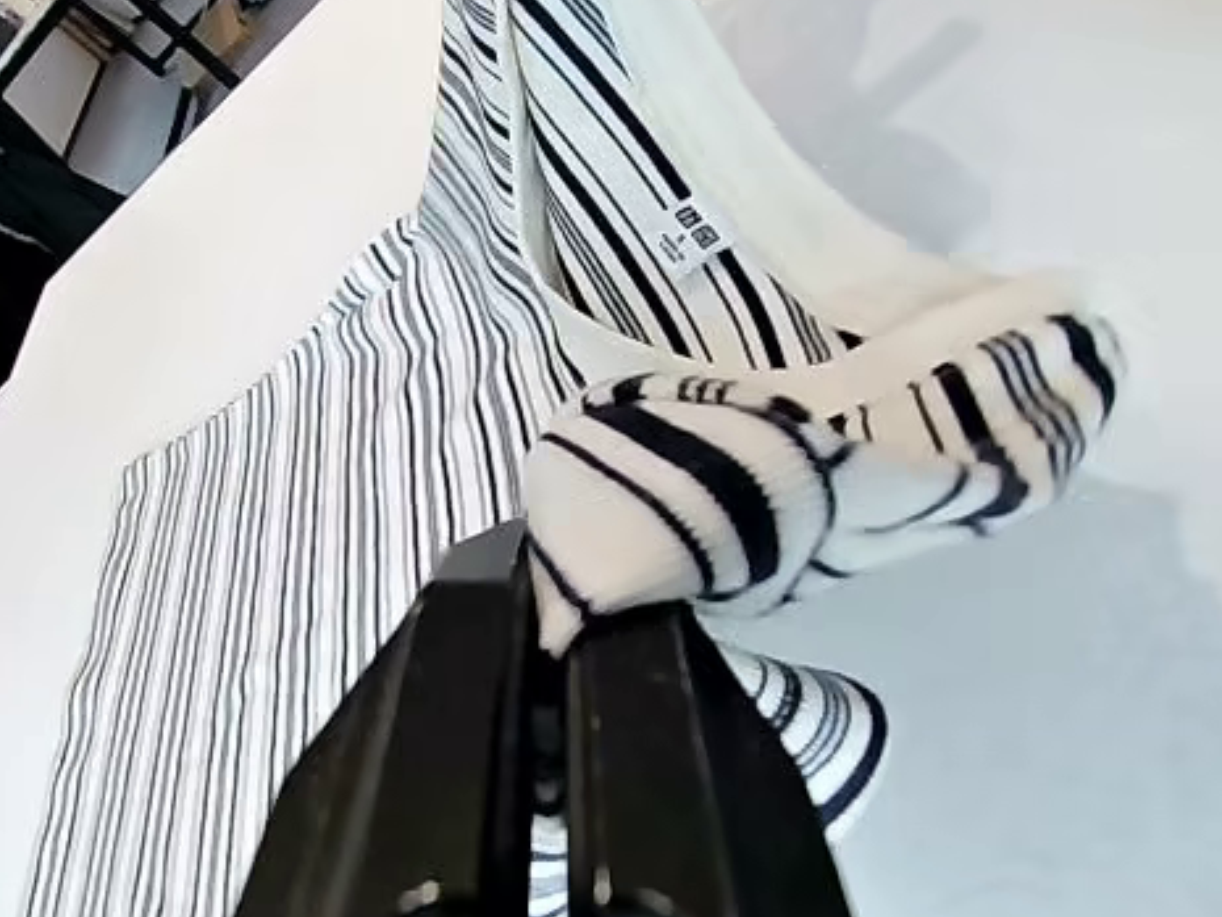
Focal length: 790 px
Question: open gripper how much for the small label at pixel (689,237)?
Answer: 0.6 in

